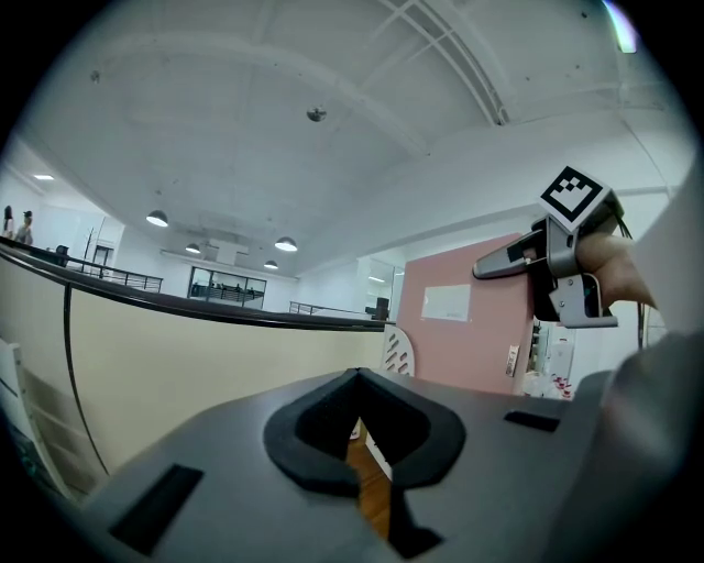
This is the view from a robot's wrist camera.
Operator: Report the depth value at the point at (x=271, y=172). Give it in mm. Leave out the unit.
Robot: 2834
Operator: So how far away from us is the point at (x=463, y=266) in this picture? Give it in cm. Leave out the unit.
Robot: 23.4
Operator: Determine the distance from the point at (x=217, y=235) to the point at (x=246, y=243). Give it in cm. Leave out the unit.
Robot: 117.5
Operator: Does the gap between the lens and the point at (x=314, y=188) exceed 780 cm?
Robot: Nope
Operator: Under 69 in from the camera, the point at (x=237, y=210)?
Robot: Nope
